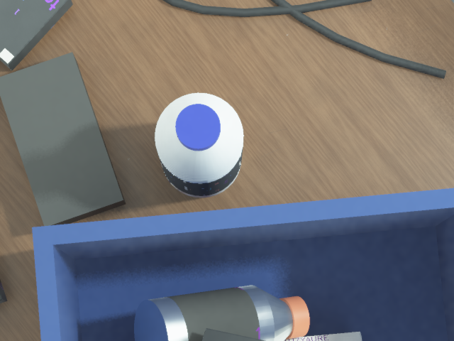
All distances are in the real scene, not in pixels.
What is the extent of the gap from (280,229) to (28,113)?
0.223 m

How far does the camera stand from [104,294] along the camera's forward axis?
126.7 centimetres

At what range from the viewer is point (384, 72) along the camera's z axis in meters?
1.289

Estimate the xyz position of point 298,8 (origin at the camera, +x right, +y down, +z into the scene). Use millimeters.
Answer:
(55, -125, 1288)

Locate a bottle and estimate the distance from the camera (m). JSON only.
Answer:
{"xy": [222, 315], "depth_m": 1.172}

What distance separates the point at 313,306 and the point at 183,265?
4.05 inches

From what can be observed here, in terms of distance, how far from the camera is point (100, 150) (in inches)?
49.18

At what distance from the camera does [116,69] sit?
4.229ft

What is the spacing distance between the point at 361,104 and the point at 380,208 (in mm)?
195

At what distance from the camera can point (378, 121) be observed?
128.5 cm

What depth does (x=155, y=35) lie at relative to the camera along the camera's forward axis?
1292 mm

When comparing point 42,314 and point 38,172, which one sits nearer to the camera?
point 42,314

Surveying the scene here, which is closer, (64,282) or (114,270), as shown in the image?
(64,282)

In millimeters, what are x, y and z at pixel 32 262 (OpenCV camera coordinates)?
(-148, 70, 1272)

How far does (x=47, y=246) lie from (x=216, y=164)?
0.131 m

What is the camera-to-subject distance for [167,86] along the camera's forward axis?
4.225 feet

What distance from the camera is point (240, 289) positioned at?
3.933 ft

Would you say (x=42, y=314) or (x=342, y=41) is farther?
(x=342, y=41)
